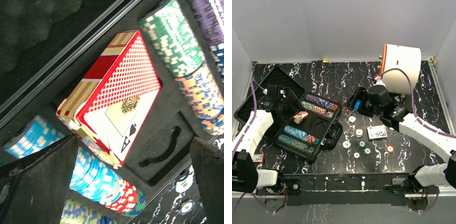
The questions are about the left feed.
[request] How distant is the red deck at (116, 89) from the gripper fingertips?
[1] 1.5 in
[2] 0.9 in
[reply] 1
